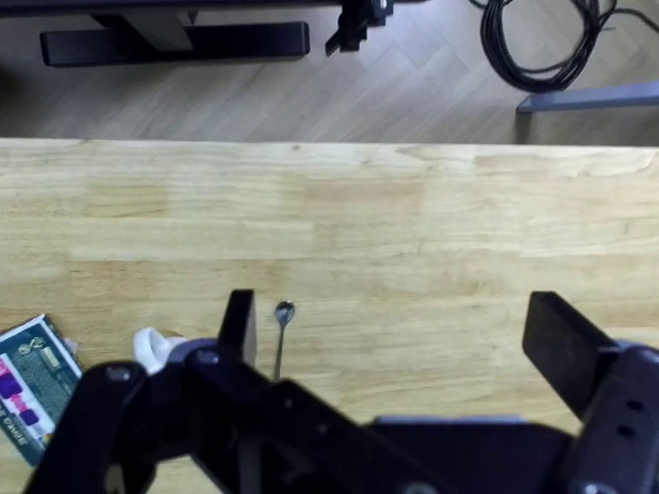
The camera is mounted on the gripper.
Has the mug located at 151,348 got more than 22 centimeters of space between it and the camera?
Yes

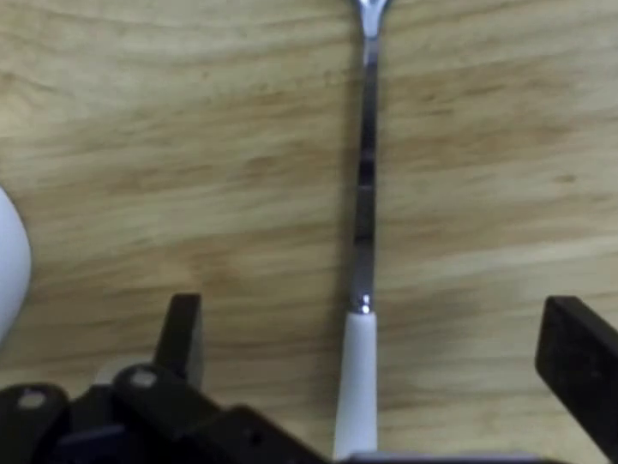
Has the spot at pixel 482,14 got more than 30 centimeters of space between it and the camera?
No

